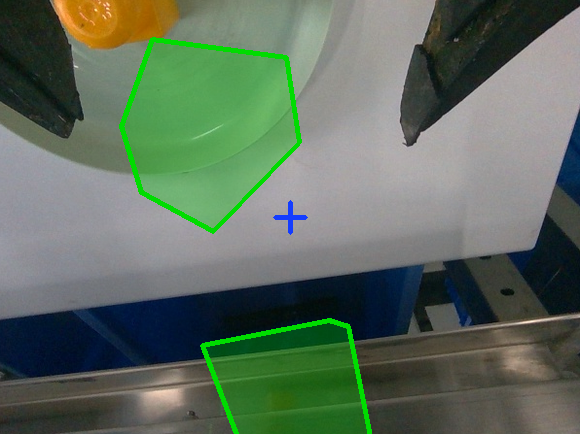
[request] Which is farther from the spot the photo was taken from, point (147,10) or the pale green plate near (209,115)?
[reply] the pale green plate near (209,115)
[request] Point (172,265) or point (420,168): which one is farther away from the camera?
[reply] point (172,265)
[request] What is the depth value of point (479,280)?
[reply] about 37.7 cm
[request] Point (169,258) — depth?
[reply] about 27.6 cm
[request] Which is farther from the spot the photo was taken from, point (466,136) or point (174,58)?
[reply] point (466,136)
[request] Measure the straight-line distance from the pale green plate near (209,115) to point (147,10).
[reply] about 7.1 cm
